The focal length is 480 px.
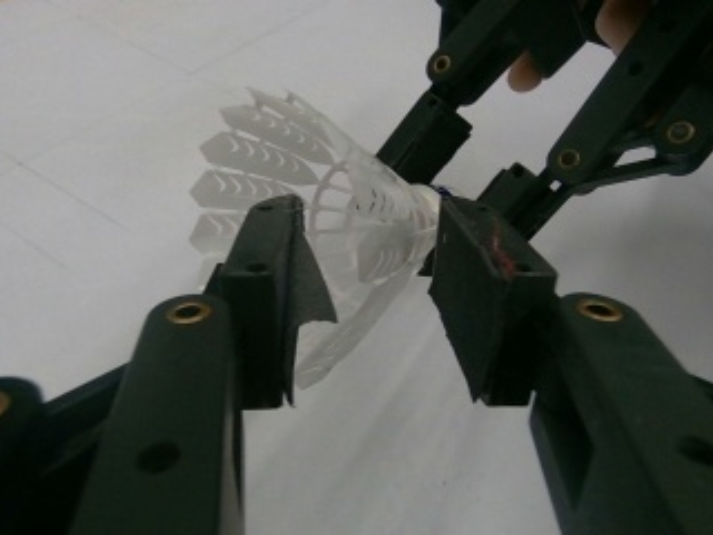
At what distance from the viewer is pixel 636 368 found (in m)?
0.06

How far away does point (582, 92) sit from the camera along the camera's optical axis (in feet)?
1.21

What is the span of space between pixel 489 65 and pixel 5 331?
7.72 inches

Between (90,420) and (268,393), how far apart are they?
28 millimetres

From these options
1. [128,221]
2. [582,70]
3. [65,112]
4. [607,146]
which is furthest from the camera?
[582,70]

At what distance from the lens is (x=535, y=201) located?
0.402 feet

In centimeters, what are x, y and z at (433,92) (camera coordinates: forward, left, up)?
(14.4, -2.3, 5.2)

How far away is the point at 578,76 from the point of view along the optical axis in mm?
385

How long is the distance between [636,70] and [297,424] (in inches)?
5.84

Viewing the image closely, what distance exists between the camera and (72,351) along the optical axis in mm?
179

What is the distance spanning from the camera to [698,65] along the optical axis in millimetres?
105

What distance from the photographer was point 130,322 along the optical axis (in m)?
0.19

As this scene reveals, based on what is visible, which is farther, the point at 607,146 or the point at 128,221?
the point at 128,221

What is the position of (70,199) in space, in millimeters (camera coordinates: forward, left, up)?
(226, 137, 33)

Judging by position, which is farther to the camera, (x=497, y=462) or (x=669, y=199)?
(x=669, y=199)

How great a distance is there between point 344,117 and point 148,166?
125mm

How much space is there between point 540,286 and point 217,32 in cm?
34.9

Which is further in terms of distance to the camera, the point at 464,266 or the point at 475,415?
the point at 475,415

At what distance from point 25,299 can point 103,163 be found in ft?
0.29

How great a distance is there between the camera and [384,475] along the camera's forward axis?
170 mm

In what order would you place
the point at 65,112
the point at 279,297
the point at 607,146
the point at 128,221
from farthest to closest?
the point at 65,112 → the point at 128,221 → the point at 607,146 → the point at 279,297

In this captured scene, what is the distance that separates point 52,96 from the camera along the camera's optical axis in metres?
0.27

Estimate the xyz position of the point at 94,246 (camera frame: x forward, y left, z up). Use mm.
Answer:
(212, 117, 10)
